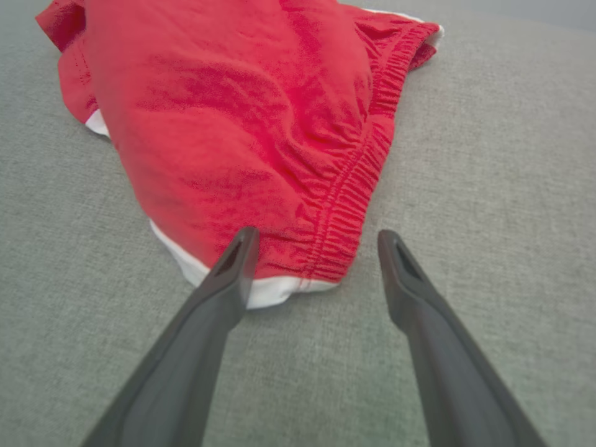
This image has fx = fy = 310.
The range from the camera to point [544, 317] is 10.6 cm.
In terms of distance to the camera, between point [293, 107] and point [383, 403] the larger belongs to point [293, 107].
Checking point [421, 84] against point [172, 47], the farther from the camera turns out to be point [421, 84].
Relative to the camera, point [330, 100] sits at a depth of 12.6 cm.
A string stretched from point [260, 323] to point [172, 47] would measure 11.2 cm.
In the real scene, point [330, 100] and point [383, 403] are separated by 11.5 cm, point to point.
